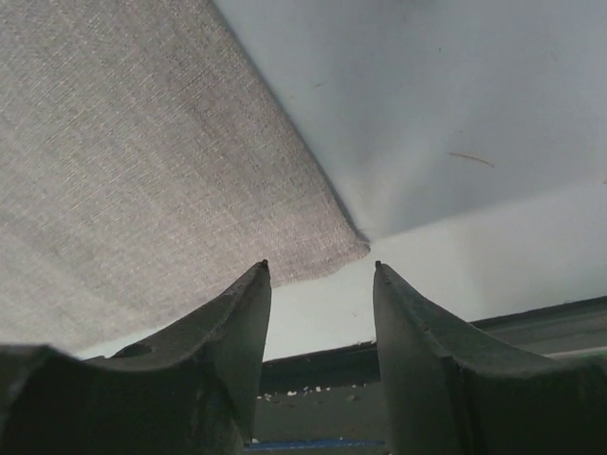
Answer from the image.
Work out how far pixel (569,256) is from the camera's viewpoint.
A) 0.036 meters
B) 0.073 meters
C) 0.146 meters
C
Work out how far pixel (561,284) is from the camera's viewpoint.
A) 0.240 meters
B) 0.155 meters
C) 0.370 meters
B
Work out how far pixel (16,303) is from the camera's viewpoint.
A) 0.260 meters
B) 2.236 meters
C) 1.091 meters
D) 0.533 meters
A
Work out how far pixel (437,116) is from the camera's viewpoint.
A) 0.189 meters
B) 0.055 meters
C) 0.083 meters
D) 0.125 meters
D
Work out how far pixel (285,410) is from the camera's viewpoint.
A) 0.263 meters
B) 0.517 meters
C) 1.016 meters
A
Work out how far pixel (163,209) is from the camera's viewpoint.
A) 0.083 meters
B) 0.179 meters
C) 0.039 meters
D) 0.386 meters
B
